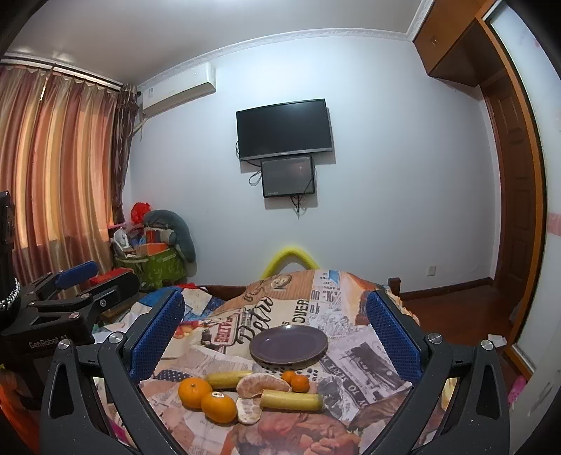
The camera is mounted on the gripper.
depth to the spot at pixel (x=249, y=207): 1.8 m
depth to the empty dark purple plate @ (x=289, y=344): 0.5 m
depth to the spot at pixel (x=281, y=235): 1.7 m
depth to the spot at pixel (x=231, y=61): 1.6 m
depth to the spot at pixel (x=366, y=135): 1.5 m
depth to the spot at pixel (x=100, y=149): 1.5 m
